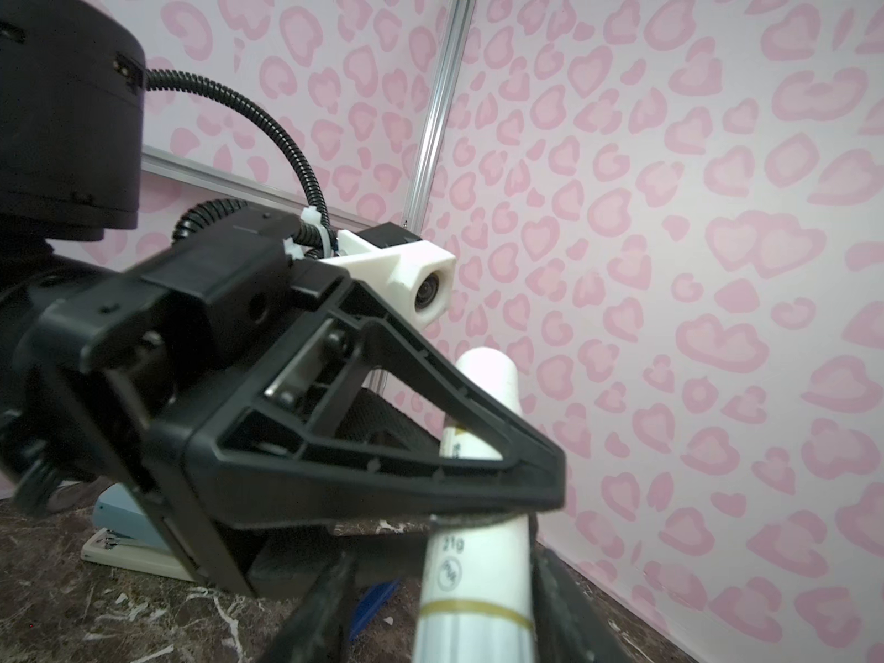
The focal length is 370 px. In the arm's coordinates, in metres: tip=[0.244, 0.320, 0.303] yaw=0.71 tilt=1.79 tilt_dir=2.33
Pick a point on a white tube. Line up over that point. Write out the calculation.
White tube: at (476, 609)
Where the gripper would land: (438, 545)
Error right in the image: about 0.006 m
Error up in the image: about -0.020 m
Image right, in the arm's axes = (cos(yaw), sin(yaw)) = (cos(0.71), sin(0.71)) = (0.758, 0.652)
Image up, in the arm's axes = (-sin(yaw), cos(yaw)) = (-0.652, 0.758)
Move = error right * image right + error up * image up = 0.006 * (0.758, 0.652) + (-0.020) * (-0.652, 0.758) = (0.018, -0.011) m
Target = tip + move = (0.244, 0.320) + (0.018, -0.011) = (0.262, 0.309) m
Length of the move = sqrt(0.018^2 + (-0.011)^2) = 0.021 m
Already lined up (within 0.02 m)? 0.021 >= 0.02, so no
